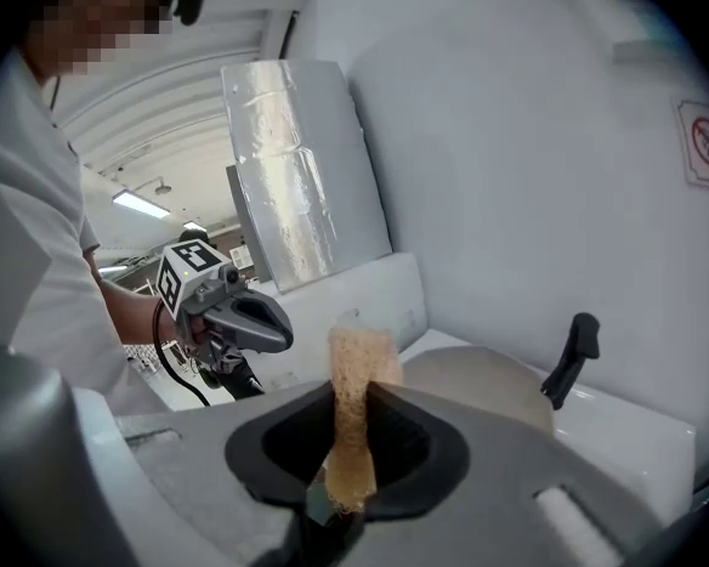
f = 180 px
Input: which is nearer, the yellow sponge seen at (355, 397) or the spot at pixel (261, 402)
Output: the spot at pixel (261, 402)
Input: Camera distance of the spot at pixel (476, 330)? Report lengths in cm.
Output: 41.5 centimeters
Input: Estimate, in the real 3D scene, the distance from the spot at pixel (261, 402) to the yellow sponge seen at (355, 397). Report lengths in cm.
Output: 5.2 centimeters
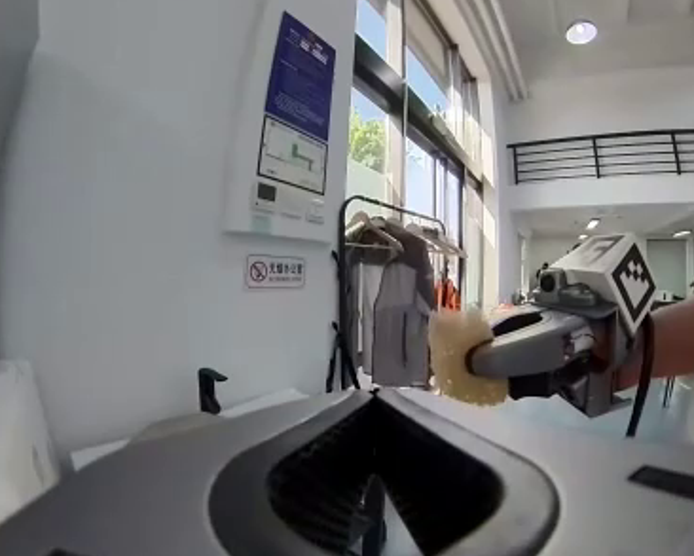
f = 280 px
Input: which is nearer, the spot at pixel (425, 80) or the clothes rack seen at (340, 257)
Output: the clothes rack seen at (340, 257)
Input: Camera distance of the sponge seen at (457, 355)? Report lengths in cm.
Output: 21.2 centimeters
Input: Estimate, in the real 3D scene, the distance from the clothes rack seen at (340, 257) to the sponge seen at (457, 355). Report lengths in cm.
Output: 97.1 centimeters
